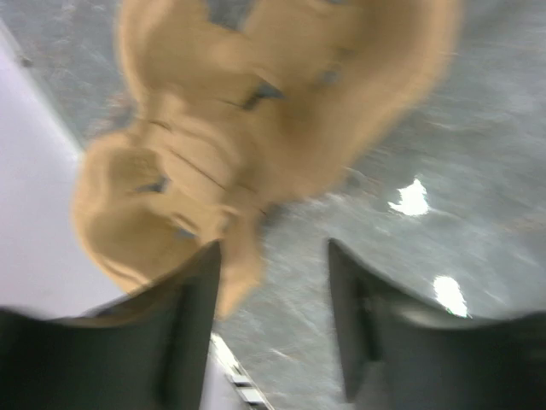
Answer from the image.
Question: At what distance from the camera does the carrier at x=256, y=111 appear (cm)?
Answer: About 14.9 cm from the camera.

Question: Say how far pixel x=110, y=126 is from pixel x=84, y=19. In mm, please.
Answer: Roughly 57 mm.

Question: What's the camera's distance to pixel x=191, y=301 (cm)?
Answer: Somewhere near 8.9 cm.

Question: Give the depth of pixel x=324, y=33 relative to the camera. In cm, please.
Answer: The depth is 13.7 cm.

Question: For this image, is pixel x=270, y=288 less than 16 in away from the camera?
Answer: yes

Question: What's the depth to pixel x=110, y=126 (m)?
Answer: 0.202 m.

